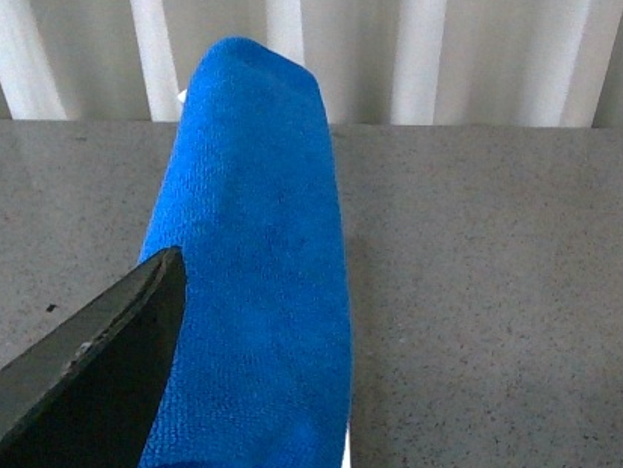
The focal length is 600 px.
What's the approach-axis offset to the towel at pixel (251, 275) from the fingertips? That'd be 11.5 centimetres.
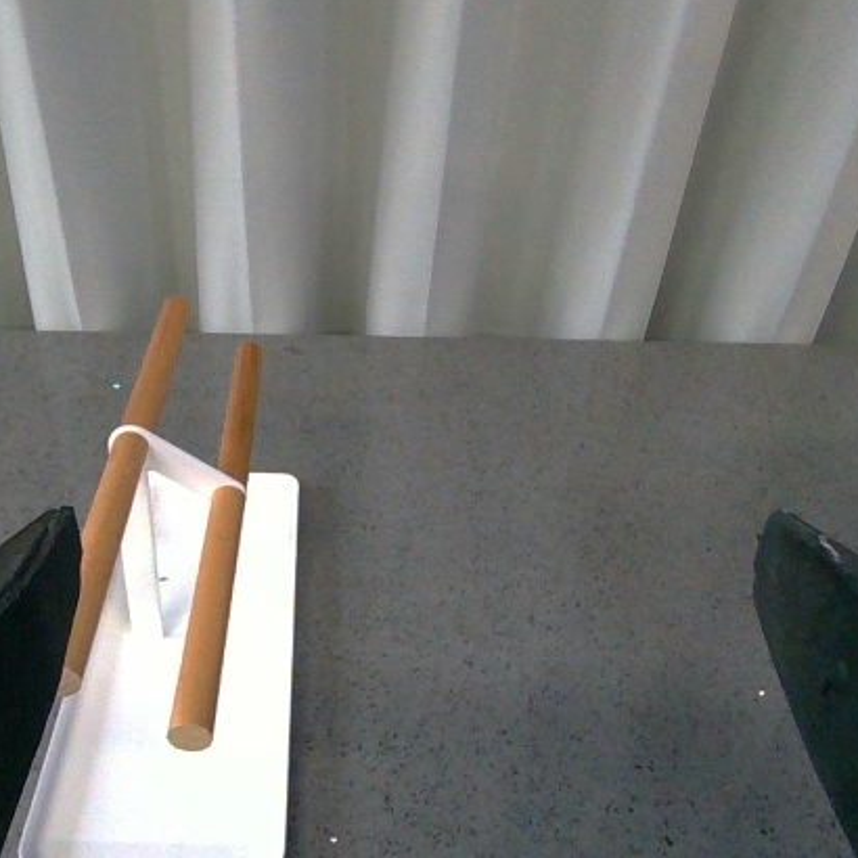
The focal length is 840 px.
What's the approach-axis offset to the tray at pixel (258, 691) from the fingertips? That'd be 19.0 centimetres.
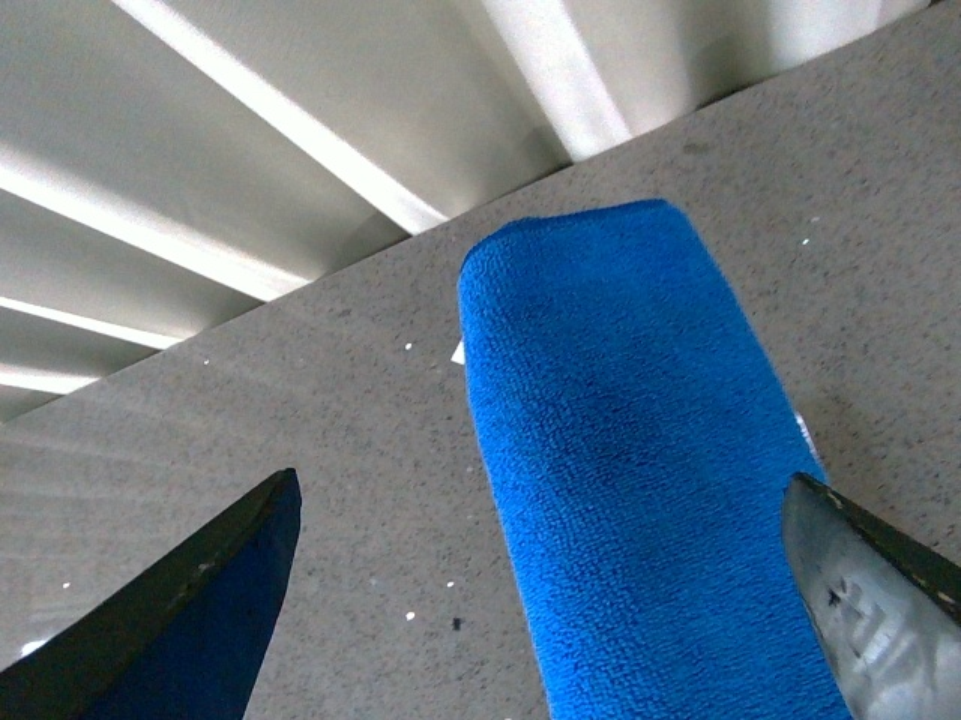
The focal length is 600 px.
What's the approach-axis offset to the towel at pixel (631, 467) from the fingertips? That'd be 7.2 centimetres.
